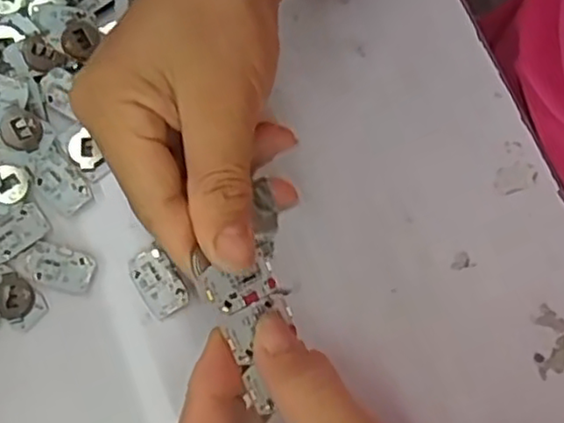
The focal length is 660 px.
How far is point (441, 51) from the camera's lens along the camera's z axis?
0.338m

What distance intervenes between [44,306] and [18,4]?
0.140m

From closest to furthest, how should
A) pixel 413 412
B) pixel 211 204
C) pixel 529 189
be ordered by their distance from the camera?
pixel 211 204, pixel 413 412, pixel 529 189

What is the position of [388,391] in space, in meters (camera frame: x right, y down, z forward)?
(0.046, 0.079, 0.291)

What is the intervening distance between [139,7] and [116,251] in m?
0.114

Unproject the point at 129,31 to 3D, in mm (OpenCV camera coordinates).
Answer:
(-53, -62, 226)

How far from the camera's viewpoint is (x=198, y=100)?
0.728 ft

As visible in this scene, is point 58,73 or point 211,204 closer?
point 211,204

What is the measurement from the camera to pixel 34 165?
11.84 inches

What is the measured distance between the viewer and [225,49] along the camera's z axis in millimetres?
225

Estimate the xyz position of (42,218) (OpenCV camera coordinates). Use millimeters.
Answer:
(-109, 3, 297)

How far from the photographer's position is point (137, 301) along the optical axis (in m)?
0.296

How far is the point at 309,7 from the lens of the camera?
0.327 meters

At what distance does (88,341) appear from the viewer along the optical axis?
0.292 metres

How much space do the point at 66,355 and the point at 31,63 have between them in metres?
0.135

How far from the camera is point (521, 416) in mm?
293

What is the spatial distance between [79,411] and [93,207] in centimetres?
9.1

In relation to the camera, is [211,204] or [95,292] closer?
[211,204]

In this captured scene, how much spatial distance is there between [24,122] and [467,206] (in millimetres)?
208

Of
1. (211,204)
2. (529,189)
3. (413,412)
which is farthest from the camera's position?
(529,189)

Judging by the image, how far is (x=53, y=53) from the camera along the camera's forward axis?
1.008 feet

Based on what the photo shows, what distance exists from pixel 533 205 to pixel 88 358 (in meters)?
0.217

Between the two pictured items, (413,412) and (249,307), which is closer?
(249,307)
